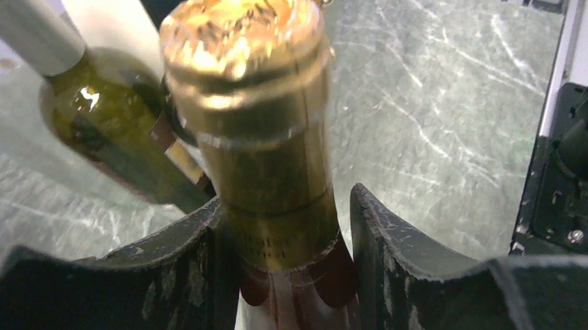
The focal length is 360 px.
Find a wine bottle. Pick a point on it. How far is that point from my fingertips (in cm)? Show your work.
Where the fingertips would meet: at (301, 189), depth ≈ 14.9 cm
Wine bottle: at (100, 100), depth ≈ 20.7 cm
Ahead = object depth − fingertip depth = 20.7 − 14.9 = 5.8 cm
Right of the fingertips ≈ -12.1 cm
Down from the fingertips ≈ -4.5 cm
Distance = √(ahead² + right² + down²) = √(5.8² + (-12.1)² + (-4.5)²) = 14.2 cm
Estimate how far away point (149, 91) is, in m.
0.23
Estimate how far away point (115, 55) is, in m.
0.22
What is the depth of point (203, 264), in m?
0.08
